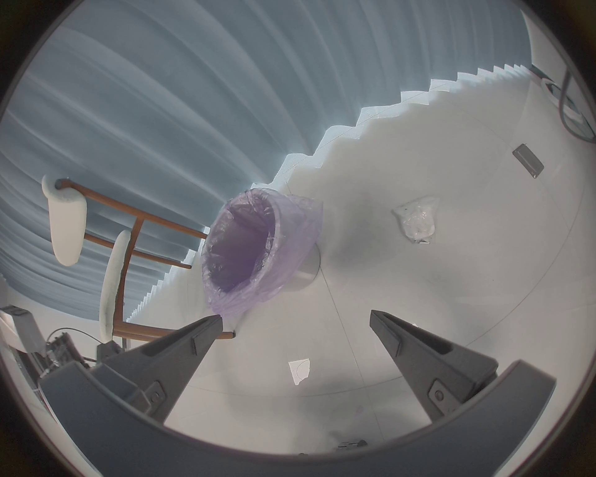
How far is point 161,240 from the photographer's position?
69.3 centimetres

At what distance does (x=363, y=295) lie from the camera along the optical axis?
0.370m

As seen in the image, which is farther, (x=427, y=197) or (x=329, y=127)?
(x=329, y=127)

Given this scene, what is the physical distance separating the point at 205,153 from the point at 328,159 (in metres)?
0.464

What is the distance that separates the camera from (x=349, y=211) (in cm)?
46.4

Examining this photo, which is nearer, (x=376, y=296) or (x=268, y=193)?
(x=268, y=193)

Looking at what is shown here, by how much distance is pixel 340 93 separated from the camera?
0.408 m

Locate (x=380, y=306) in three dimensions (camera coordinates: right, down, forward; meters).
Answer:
(0.200, 0.164, 0.340)

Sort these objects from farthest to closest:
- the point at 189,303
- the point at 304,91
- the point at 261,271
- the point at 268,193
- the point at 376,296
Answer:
1. the point at 189,303
2. the point at 304,91
3. the point at 376,296
4. the point at 268,193
5. the point at 261,271

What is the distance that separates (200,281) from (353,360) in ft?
2.571

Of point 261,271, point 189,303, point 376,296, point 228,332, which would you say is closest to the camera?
point 261,271

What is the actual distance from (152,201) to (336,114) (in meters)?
0.784

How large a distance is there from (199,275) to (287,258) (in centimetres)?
73.2

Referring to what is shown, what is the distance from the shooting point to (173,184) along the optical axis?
542mm

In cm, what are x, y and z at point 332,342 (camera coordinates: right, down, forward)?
(9.1, 26.9, 36.7)

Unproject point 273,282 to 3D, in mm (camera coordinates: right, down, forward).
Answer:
(-39, 72, 257)

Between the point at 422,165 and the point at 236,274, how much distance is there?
592 mm

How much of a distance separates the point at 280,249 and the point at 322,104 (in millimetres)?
574

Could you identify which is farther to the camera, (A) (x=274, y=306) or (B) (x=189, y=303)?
(B) (x=189, y=303)

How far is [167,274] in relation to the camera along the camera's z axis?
3.313 feet

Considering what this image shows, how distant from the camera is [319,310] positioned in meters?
0.414

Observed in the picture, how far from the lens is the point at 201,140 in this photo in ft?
1.511

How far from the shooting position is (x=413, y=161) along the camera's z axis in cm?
40.0
